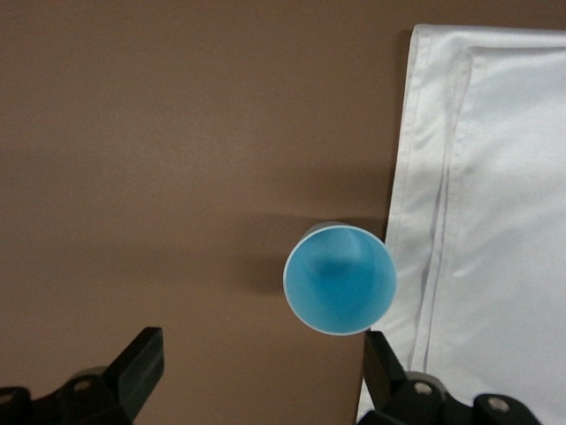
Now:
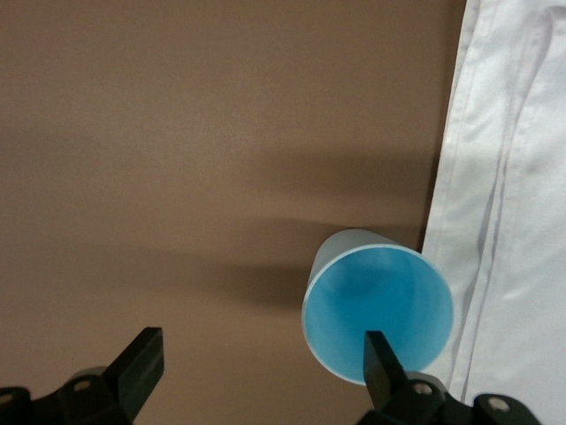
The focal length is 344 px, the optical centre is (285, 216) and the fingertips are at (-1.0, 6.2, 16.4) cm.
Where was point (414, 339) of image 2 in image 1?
[372, 302]
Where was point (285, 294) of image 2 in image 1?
[276, 277]
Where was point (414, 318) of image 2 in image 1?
[374, 288]
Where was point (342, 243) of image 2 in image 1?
[316, 229]
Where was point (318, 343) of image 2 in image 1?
[299, 306]
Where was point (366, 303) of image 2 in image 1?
[341, 281]
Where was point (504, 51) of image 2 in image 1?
[441, 79]
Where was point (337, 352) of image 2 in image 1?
[317, 315]
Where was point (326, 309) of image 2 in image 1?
[307, 284]
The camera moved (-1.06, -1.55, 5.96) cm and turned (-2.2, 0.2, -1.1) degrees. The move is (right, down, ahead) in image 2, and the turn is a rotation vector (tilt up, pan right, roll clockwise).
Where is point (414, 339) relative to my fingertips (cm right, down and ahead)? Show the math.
Same point in image 1: (372, 302)
Lens distortion: small
With the camera's turn undone = (372, 302) rotated by (2.2, -0.2, 1.1) degrees = (368, 290)
Disparity in y = 290 - 339 = -49 px
Pixels from centre = 290 - 216 = 74 px
Depth = (focal length * move down - pixels from centre * move ahead) / disparity = (344 * (-1.55) - 74 * 5.96) / (-49) = (-533.2 - 441.04) / (-49) = -974.24 / (-49) = 19.9 cm
Right of the camera = (x - centre x) * depth / focal length = (414 - 285) * 19.9 / 344 = 7.5 cm
Down from the camera = (y - centre y) * depth / focal length = (339 - 216) * 19.9 / 344 = 7.1 cm
Offset = (right, down, depth) - fingertips = (7.5, 7.1, 19.9) - (-1.0, 6.2, 16.4) = (8.5, 0.9, 3.5) cm
Between the fingers? no
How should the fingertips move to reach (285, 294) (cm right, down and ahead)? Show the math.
Same point in image 1: (276, 277)
Lens distortion: small
With the camera's turn undone = (276, 277) rotated by (2.2, -0.2, 1.1) degrees = (274, 263)
Disparity in y = 263 - 294 = -31 px
Pixels from centre = 263 - 216 = 47 px
Depth = (focal length * move down - pixels from centre * move ahead) / disparity = (344 * (-1.55) - 47 * 5.96) / (-31) = (-533.2 - 280.12) / (-31) = -813.32 / (-31) = 26.2 cm
Right of the camera = (x - centre x) * depth / focal length = (285 - 285) * 26.2 / 344 = 0.0 cm
Down from the camera = (y - centre y) * depth / focal length = (294 - 216) * 26.2 / 344 = 5.9 cm
Offset = (right, down, depth) - fingertips = (0.0, 5.9, 26.2) - (-1.0, 6.2, 16.4) = (1.0, -0.3, 9.8) cm
Between the fingers? no
